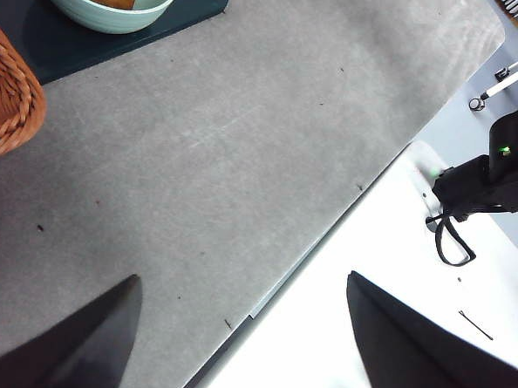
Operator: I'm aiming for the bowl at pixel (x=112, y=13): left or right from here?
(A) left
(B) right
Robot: A
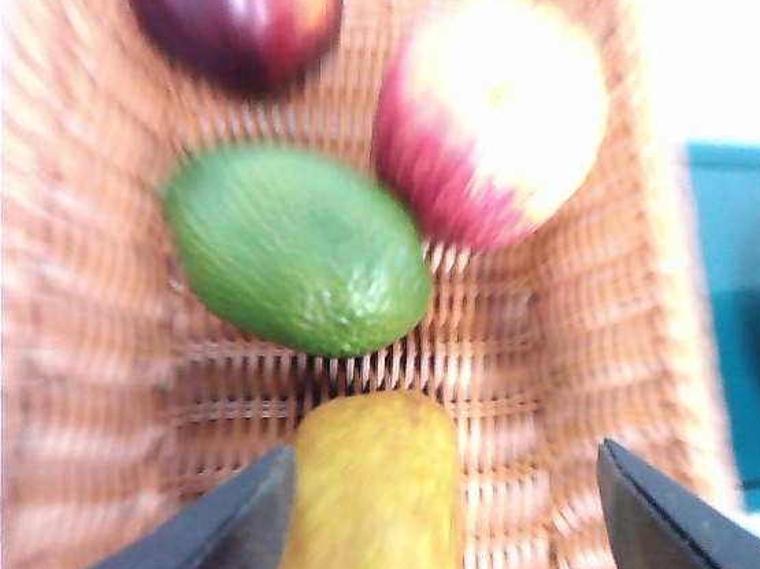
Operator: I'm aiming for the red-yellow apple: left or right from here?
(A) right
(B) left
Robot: A
